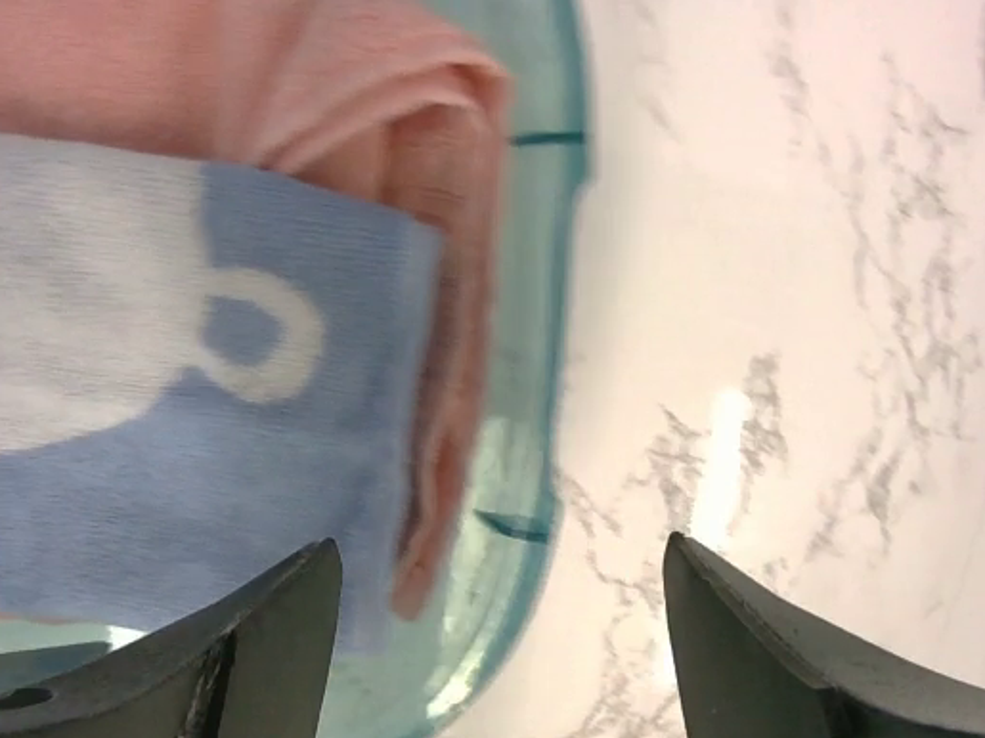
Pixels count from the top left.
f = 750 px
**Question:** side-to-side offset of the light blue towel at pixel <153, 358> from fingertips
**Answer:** The left/right displacement of the light blue towel at pixel <153, 358> relative to the tool tip is 85 mm to the left.

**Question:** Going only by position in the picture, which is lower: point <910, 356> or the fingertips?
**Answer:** In the picture, the fingertips appear lower than point <910, 356>.

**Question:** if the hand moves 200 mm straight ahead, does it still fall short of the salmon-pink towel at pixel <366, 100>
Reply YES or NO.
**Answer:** NO

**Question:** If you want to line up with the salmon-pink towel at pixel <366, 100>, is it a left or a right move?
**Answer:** Compared with the jaws, the salmon-pink towel at pixel <366, 100> is off to the left.

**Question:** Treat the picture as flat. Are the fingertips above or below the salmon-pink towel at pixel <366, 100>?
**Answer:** The fingertips appear below the salmon-pink towel at pixel <366, 100> in the picture.

